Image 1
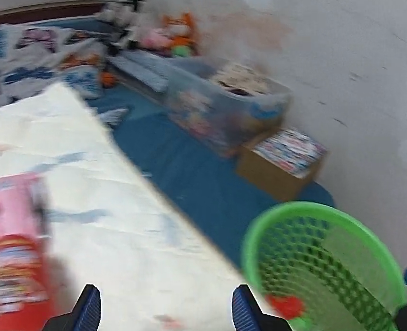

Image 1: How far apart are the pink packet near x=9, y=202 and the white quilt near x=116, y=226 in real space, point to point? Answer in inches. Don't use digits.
Five inches

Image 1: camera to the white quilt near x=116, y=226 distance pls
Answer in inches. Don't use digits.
Twelve inches

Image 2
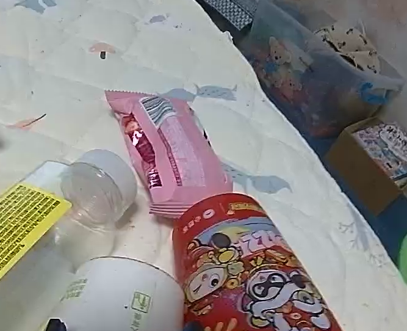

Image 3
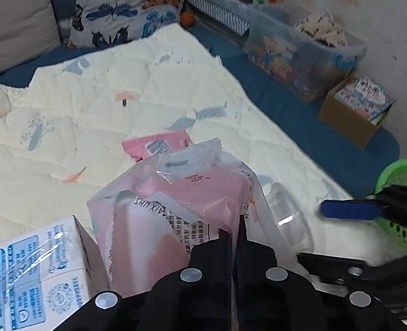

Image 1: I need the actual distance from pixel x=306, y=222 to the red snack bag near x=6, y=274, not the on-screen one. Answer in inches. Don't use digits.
Seventeen inches

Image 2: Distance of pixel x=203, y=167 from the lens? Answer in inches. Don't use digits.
Nine inches

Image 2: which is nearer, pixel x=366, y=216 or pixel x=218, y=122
Pixel x=218, y=122

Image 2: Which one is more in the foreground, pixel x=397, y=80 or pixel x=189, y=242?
Pixel x=189, y=242

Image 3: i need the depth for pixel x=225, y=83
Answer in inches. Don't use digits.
Fifteen inches

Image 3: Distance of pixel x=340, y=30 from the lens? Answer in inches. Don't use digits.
Thirty-two inches

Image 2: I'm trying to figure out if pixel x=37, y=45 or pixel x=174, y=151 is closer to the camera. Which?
Pixel x=174, y=151

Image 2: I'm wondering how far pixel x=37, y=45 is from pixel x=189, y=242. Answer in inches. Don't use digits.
Eleven inches

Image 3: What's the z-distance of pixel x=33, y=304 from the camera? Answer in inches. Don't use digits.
Four inches

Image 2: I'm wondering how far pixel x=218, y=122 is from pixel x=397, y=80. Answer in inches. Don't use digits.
Thirty-three inches

